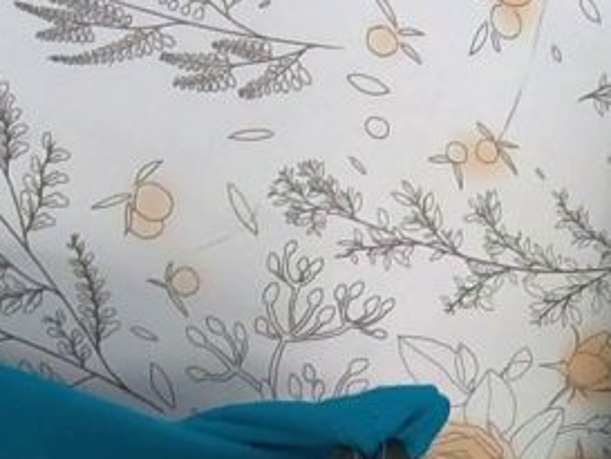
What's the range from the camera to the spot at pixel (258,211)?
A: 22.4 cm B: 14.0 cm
A
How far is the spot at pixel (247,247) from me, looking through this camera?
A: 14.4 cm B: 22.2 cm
B
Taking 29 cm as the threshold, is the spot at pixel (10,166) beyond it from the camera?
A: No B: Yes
A
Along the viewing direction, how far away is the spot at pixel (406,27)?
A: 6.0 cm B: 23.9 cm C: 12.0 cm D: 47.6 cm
B
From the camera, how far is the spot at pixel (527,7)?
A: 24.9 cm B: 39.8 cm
A
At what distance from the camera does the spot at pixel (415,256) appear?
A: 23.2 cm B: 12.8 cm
A
